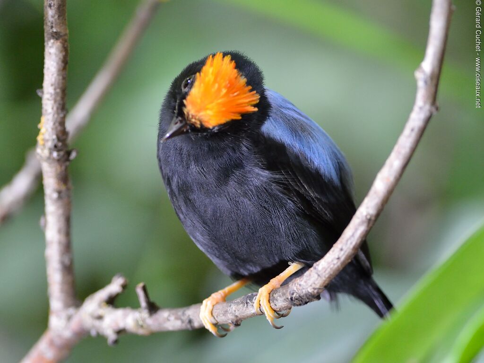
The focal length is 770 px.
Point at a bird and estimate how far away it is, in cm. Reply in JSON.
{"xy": [256, 184], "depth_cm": 21.1}
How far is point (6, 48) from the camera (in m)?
0.292
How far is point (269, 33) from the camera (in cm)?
30.8
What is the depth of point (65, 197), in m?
0.233
